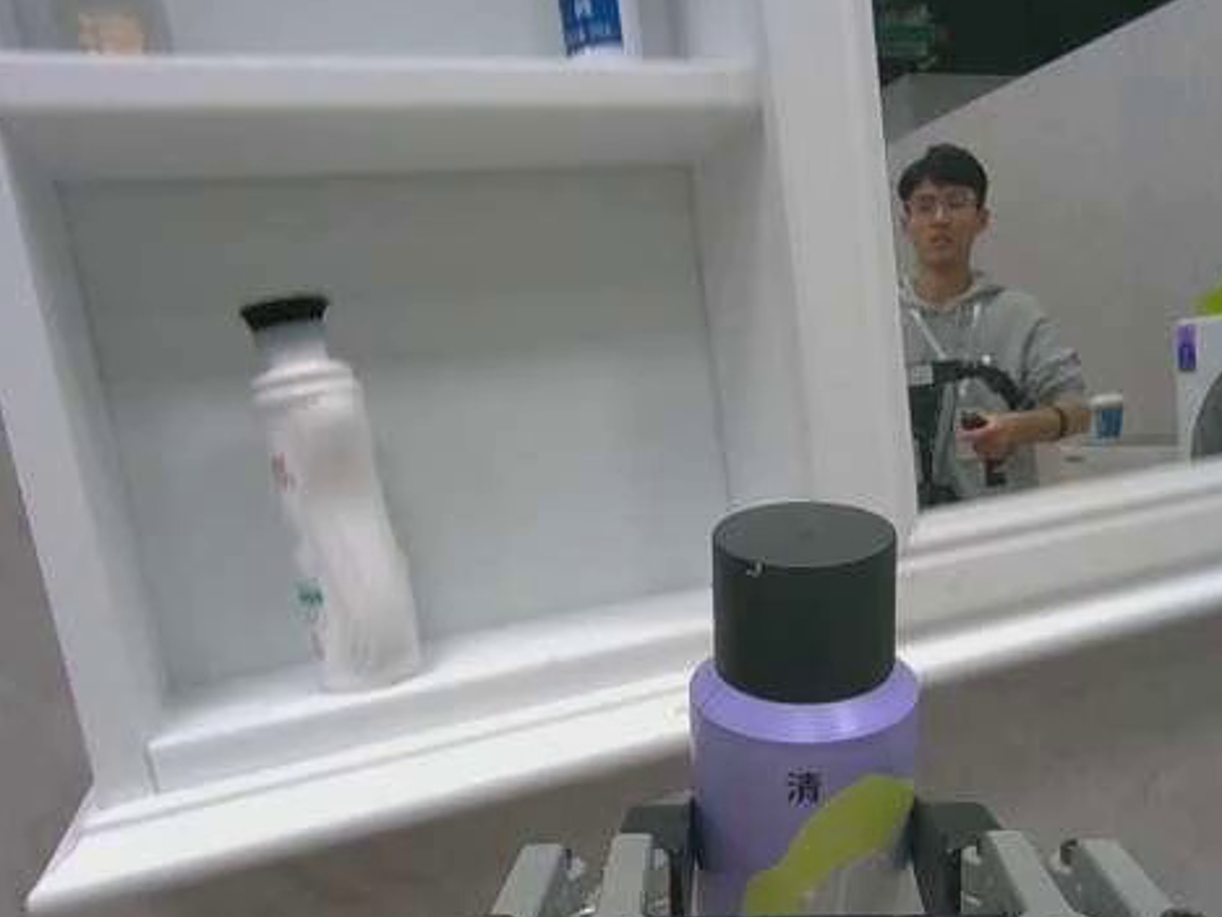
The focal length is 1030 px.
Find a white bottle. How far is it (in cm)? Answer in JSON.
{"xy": [309, 395], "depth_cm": 36.9}
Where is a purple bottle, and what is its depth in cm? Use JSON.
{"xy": [802, 701], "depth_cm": 17.8}
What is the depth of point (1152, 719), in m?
0.671
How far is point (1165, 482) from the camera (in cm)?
51.2
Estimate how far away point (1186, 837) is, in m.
0.701
